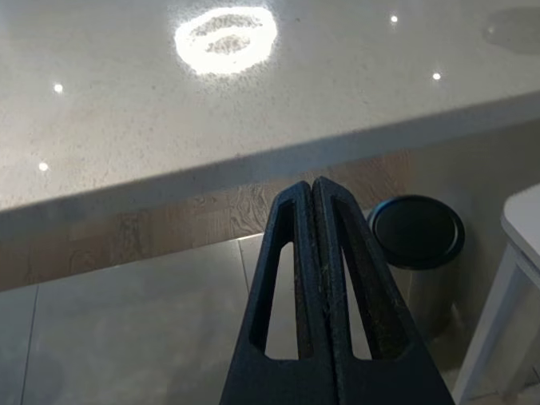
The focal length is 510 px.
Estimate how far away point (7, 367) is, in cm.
123.2
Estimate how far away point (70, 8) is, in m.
0.696
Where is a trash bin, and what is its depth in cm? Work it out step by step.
Location: (416, 226)
Edge pixels: (402, 196), (452, 301)
Size in pixels = √((452 - 402)² + (301 - 196)²) = 116 px
Actual size ≈ 24.9 cm
Depth = focal length × actual size / size in pixels = 510 × 24.9 / 116 = 109.5 cm
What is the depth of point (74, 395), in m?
1.166
